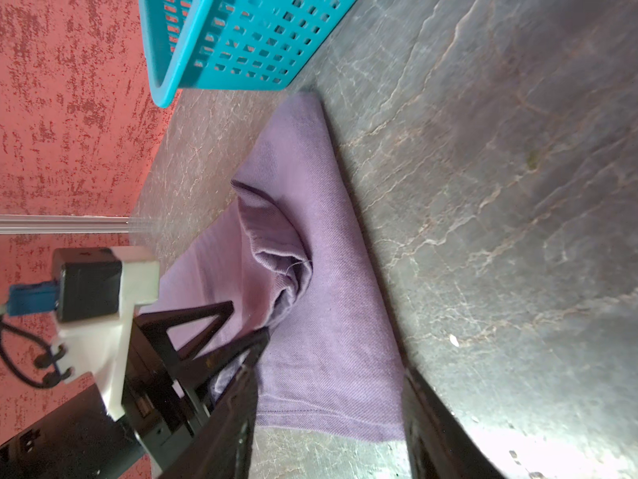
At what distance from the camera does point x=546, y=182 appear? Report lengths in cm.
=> The camera is 12.3 centimetres from point x=546, y=182.
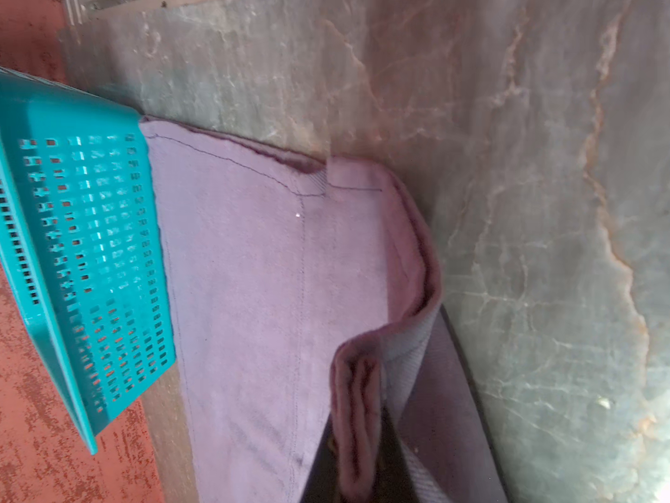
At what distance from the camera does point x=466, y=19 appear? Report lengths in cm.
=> The camera is 11.2 centimetres from point x=466, y=19.
